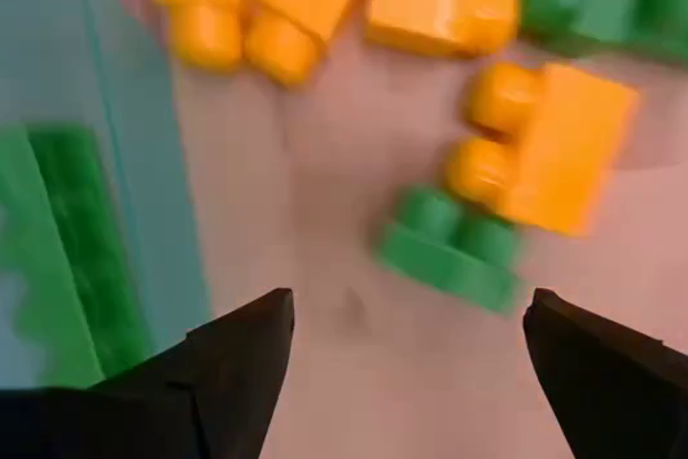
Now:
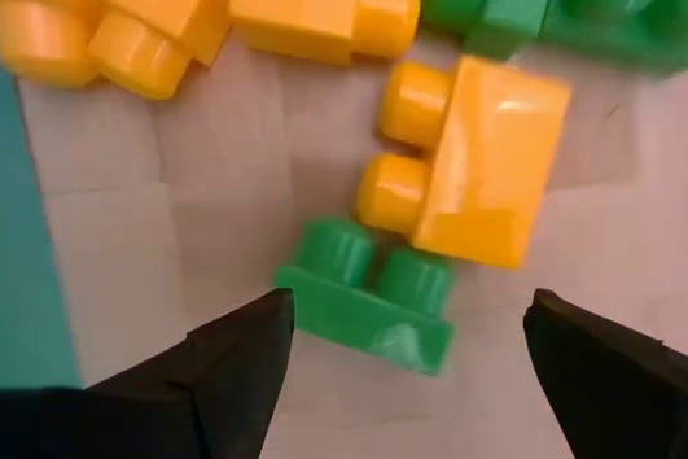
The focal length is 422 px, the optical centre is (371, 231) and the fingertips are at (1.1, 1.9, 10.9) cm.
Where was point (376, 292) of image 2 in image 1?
[461, 248]
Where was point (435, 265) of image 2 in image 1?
[511, 229]
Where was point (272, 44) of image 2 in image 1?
[390, 41]
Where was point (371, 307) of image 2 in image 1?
[454, 259]
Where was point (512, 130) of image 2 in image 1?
[587, 125]
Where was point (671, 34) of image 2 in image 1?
out of view
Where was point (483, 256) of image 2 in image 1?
[555, 227]
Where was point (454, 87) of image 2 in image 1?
[540, 87]
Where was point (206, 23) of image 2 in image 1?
[342, 24]
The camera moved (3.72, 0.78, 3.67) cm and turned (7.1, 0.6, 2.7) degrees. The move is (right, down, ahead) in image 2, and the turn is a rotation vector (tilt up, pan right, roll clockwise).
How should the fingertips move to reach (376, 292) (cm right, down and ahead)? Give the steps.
In image 1: (461, 248)
Lens distortion: small
Without the rotation = (461, 248) rotated by (-7.1, -0.6, -2.7) degrees = (459, 297)
Shift in x = 459 - 376 = 83 px
Pixels from centre = 459 - 371 = 88 px
Depth = (focal length * move right - pixels from centre * move ahead) / shift = (422 * 3.72 - 88 * 3.67) / 83 = (1569.84 - 322.96) / 83 = 1246.88 / 83 = 15.0 cm
Right of the camera = (x - centre x) * depth / focal length = (376 - 371) * 15.0 / 422 = 0.2 cm
Down from the camera = (y - centre y) * depth / focal length = (292 - 231) * 15.0 / 422 = 2.2 cm
Offset = (right, down, depth) - fingertips = (0.2, 2.2, 15.0) - (1.1, 1.9, 10.9) = (-0.9, 0.3, 4.1) cm
Between the fingers? no
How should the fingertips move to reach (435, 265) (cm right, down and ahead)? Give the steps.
In image 1: (511, 229)
Lens distortion: small
Without the rotation = (511, 229) rotated by (-7.1, -0.6, -2.7) degrees = (508, 275)
Shift in x = 508 - 435 = 73 px
Pixels from centre = 508 - 371 = 137 px
Depth = (focal length * move right - pixels from centre * move ahead) / shift = (422 * 3.72 - 137 * 3.67) / 73 = (1569.84 - 502.79) / 73 = 1067.05 / 73 = 14.6 cm
Right of the camera = (x - centre x) * depth / focal length = (435 - 371) * 14.6 / 422 = 2.2 cm
Down from the camera = (y - centre y) * depth / focal length = (265 - 231) * 14.6 / 422 = 1.2 cm
Offset = (right, down, depth) - fingertips = (2.2, 1.2, 14.6) - (1.1, 1.9, 10.9) = (1.1, -0.7, 3.7) cm
Between the fingers? no
